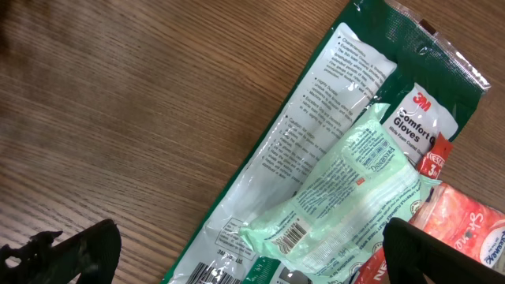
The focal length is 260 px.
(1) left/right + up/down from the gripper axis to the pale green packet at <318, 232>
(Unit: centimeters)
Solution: right 4 centimeters, then down 5 centimeters
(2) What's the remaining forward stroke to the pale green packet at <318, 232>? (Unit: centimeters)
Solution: 5 centimeters
